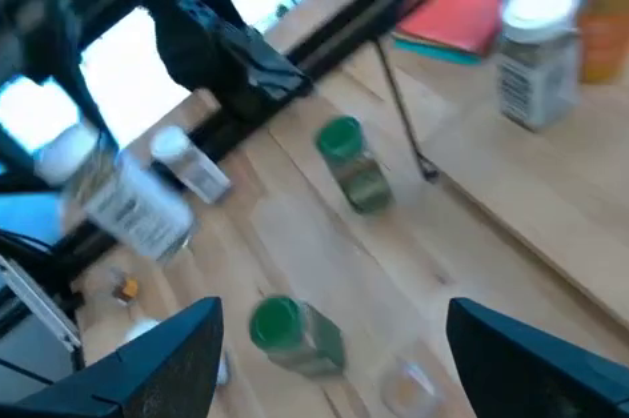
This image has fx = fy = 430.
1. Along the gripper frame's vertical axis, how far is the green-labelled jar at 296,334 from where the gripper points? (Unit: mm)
For the arm to point straight at the green-labelled jar at 296,334, its up/down shift in the end effector's frame is 120 millimetres down.
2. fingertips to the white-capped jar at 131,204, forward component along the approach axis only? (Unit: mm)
The forward offset of the white-capped jar at 131,204 from the gripper's fingertips along the approach axis is 180 millimetres.
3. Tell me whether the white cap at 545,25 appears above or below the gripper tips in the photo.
The white cap at 545,25 appears above the gripper tips in the photo.
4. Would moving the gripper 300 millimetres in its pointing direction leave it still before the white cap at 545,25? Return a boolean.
False
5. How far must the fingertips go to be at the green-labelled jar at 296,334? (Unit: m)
Straight-line range from the fingertips to the green-labelled jar at 296,334: 0.214 metres.
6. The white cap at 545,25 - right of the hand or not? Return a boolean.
True
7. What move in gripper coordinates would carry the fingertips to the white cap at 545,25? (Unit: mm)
In the end effector's own frame, reaching the white cap at 545,25 takes a move of 157 millimetres right, 91 millimetres up and 227 millimetres forward.
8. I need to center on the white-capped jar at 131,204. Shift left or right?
In the photo, the white-capped jar at 131,204 is found to the left of the gripper.
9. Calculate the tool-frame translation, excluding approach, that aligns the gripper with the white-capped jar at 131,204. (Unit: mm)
In the tool frame, pointing the fingers straight at the white-capped jar at 131,204 calls for a shift of 120 millimetres left and 21 millimetres down.
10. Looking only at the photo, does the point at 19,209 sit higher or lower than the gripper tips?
The point at 19,209 is higher in the photo.
